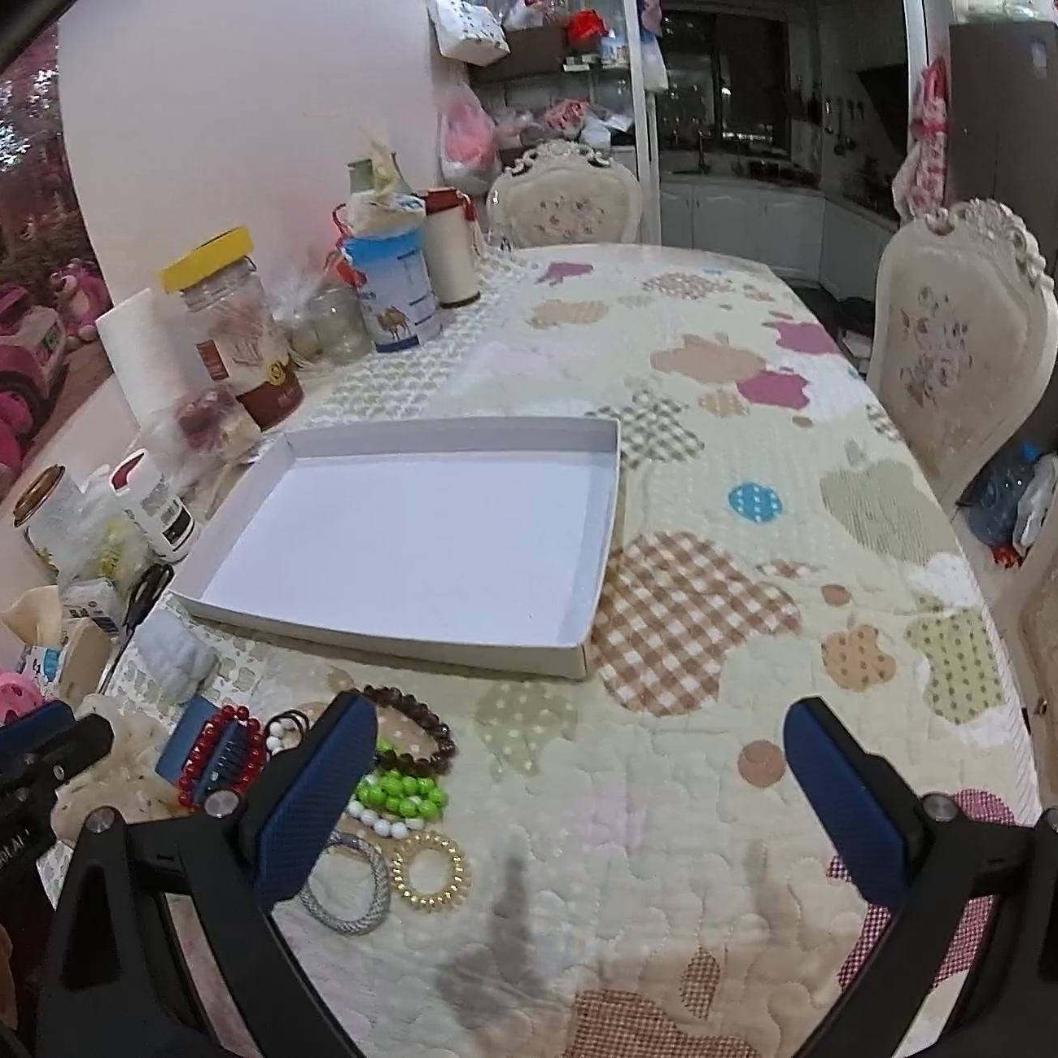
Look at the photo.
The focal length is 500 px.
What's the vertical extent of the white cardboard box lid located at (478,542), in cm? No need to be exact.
3
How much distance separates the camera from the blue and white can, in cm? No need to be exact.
56
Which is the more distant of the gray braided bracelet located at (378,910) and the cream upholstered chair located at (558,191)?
cream upholstered chair
